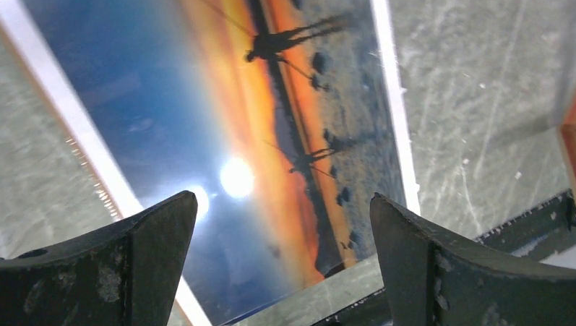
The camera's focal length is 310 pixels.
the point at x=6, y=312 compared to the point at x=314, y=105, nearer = The point at x=6, y=312.
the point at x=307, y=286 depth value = 37.8 cm.
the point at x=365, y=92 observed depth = 31.7 cm.
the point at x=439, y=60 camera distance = 33.5 cm.
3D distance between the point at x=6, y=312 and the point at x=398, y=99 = 33.7 cm.
